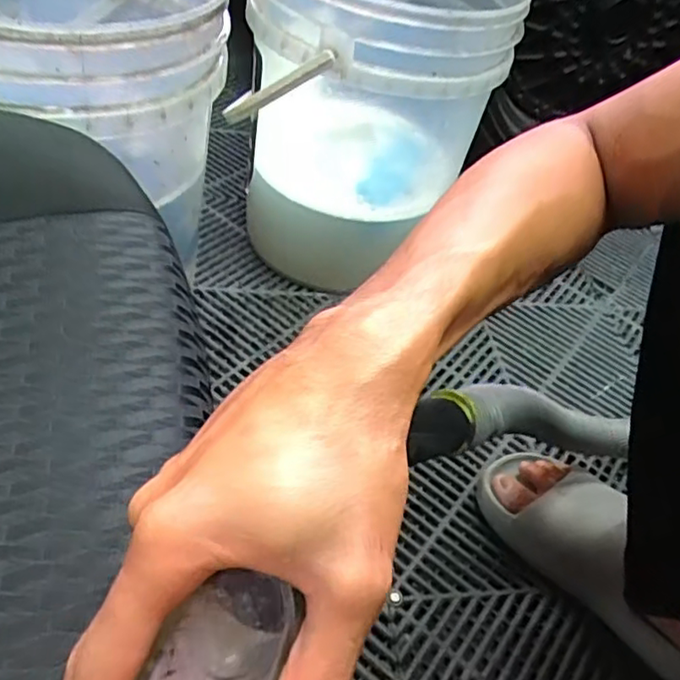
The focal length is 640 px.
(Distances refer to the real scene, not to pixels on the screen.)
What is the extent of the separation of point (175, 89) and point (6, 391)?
0.292 meters

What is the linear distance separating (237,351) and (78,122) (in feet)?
1.124

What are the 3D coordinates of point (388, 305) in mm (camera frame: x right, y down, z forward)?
(19, -13, 246)

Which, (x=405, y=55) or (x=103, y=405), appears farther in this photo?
(x=405, y=55)

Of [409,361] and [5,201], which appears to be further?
[5,201]

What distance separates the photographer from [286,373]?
0.231m

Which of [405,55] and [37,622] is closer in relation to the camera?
[37,622]

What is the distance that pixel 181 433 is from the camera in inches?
12.68

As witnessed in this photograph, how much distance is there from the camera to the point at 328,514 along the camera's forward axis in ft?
0.667

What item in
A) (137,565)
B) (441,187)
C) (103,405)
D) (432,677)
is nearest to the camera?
(137,565)

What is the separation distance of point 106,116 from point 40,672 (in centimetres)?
38.0

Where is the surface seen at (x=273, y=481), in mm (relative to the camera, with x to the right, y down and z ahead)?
(-21, 44, 204)

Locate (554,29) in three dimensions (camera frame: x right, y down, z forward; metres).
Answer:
(0.325, -0.471, 0.957)

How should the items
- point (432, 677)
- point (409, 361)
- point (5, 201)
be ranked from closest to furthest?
1. point (409, 361)
2. point (5, 201)
3. point (432, 677)

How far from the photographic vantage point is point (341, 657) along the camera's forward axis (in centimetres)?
20.0

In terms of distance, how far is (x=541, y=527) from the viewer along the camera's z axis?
0.606m

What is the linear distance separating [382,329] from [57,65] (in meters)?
0.341

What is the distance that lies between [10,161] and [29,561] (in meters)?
0.247

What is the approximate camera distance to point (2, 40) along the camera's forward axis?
415 mm

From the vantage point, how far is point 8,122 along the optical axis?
0.409 meters

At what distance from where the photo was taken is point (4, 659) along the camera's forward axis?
246 millimetres

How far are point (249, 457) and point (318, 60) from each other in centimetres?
51.6

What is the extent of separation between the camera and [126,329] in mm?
352
